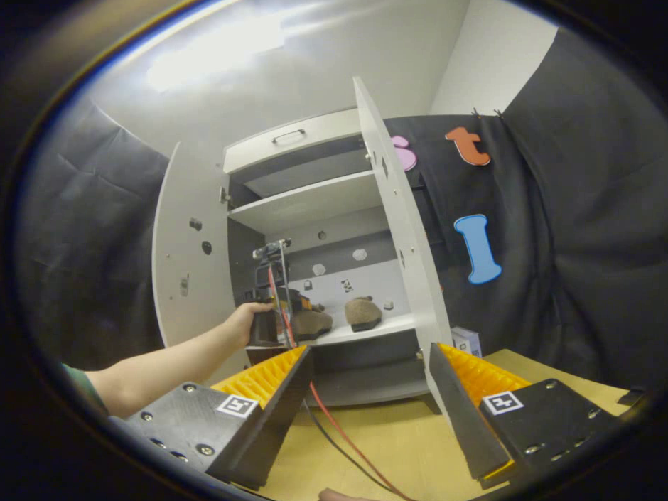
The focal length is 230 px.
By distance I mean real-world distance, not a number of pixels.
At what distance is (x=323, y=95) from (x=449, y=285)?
2.034m

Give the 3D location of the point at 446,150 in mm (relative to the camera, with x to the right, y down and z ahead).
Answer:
(513, -551, 883)

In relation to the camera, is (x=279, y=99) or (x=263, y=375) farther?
(x=279, y=99)

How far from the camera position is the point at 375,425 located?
0.431m

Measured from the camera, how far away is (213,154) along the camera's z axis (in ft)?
2.022

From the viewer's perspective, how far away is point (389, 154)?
0.986 ft

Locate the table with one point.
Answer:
[384,448]

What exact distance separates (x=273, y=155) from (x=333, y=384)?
84.5 centimetres

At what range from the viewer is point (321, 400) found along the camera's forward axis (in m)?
0.474

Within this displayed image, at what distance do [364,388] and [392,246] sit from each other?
1.787 feet

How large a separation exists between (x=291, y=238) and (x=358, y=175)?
41.0 centimetres

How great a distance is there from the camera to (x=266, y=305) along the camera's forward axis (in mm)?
413

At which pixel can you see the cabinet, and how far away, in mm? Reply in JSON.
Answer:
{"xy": [312, 206], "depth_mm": 759}

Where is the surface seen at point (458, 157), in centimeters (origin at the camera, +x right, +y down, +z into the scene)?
(56.1, -50.6, 86.4)

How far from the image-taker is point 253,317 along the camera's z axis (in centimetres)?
38.9

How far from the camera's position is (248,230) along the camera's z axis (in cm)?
79.8

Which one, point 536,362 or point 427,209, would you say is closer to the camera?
point 536,362

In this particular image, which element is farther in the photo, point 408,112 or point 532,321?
point 408,112

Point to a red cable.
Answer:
(351, 444)

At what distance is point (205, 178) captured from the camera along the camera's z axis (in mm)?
572
